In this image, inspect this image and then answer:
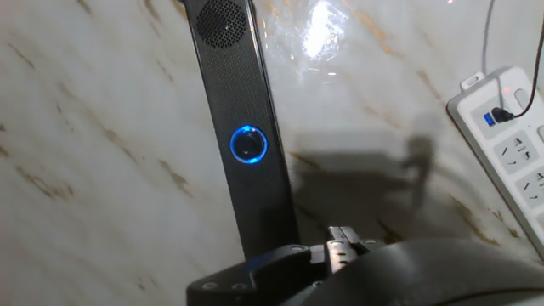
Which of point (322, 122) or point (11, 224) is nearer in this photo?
point (322, 122)

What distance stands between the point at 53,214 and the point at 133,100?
0.572 ft

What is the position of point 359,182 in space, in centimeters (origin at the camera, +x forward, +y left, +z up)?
(42.5, -9.1, -3.1)

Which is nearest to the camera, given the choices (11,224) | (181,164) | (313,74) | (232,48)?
(232,48)

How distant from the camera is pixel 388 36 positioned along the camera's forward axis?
39.7cm

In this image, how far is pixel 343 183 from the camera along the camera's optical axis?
0.427m

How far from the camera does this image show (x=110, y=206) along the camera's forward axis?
0.456 m

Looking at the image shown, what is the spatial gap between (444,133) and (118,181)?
36.9 centimetres

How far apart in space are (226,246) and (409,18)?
1.046 ft

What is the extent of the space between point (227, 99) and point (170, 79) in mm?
95

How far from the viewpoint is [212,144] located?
43.2 cm

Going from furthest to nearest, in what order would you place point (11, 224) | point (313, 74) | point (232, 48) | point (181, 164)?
point (11, 224) > point (181, 164) > point (313, 74) > point (232, 48)

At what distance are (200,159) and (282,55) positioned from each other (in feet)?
0.484

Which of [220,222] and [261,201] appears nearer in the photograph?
[261,201]

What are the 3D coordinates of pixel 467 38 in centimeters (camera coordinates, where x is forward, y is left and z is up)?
(39.0, -19.2, 11.7)

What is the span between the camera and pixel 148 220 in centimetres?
45.5

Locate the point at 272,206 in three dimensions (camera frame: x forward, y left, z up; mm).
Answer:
(383, 5, -51)

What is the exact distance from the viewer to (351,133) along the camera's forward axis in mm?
417

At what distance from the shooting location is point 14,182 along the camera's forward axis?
46.2cm

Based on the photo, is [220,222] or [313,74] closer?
[313,74]

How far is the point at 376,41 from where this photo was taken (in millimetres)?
398

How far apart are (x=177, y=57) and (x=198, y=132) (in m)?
0.084

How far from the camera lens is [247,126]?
371 mm
